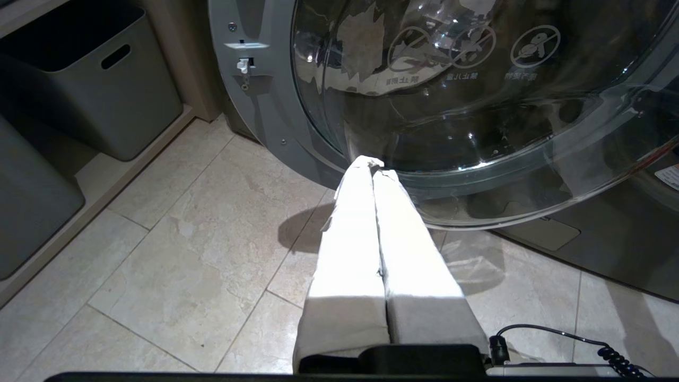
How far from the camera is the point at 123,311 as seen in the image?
77.5cm

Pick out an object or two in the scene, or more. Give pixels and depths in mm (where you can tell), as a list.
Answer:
- floor tiles (201, 239): 868 mm
- glass door (477, 105)

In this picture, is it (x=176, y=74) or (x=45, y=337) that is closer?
(x=45, y=337)

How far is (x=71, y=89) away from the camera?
74.7cm

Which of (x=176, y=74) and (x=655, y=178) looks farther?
(x=176, y=74)

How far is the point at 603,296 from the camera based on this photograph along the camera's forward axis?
2.680 feet

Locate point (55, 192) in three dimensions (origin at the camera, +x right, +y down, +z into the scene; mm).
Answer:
(-631, 2, 773)

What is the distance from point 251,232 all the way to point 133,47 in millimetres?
514

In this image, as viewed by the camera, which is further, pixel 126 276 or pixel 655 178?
pixel 126 276

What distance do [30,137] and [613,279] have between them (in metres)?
1.588

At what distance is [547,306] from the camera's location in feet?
2.621

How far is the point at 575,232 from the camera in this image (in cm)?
75.7

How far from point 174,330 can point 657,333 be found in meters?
1.080

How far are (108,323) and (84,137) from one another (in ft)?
1.638

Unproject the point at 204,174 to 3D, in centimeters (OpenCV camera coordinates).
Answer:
(-37.4, -5.0, 96.9)

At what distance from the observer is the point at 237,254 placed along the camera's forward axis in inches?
33.40

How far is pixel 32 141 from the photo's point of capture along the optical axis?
96.6 cm

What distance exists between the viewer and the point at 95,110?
80.4 centimetres
